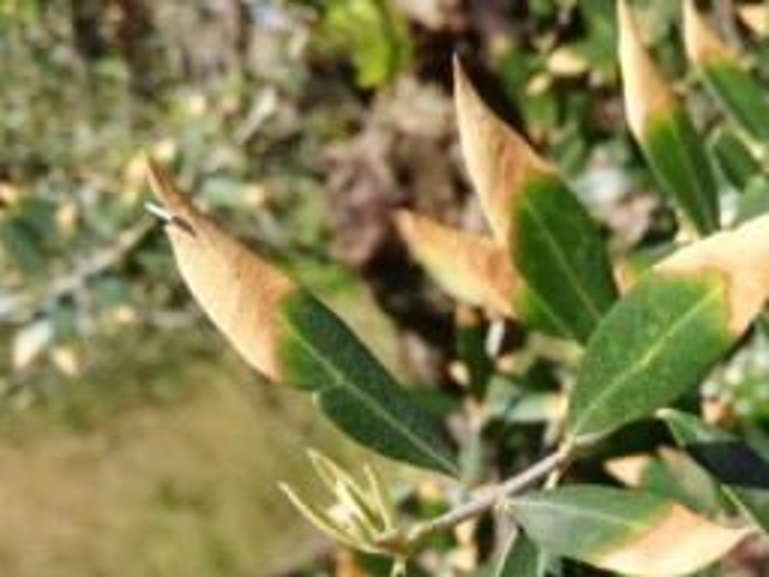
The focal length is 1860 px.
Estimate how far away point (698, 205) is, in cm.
35.1
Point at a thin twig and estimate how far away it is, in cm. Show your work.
Location: (488, 497)
Opposite edges: (382, 548), (602, 437)
Size in pixels = sqrt((602 - 382)^2 + (548 - 437)^2) = 246 px
Physical size ≈ 3.7 cm
Distance = focal length * physical size / size in pixels = 1860 * 3.7 / 246 = 28.0 cm
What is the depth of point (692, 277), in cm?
27.4
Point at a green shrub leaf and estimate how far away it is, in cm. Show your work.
Location: (536, 223)
Opposite edges: (455, 64), (590, 332)
Size in pixels = sqrt((590 - 455)^2 + (332 - 64)^2) = 300 px
Physical size ≈ 4.9 cm
Distance = focal length * physical size / size in pixels = 1860 * 4.9 / 300 = 30.4 cm
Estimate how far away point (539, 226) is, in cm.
30.5
